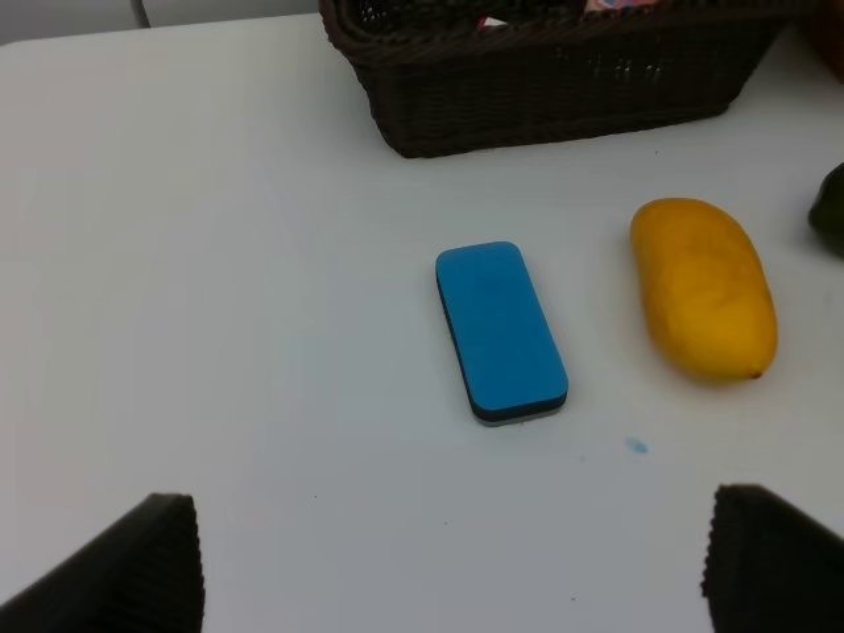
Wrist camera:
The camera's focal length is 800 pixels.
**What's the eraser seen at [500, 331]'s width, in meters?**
0.050 meters

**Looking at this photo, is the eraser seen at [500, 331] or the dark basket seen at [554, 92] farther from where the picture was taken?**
the dark basket

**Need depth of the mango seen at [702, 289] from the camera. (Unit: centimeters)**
38.7 centimeters

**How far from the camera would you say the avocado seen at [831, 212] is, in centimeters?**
43.8 centimeters

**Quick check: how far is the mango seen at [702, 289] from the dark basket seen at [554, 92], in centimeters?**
16.7 centimeters

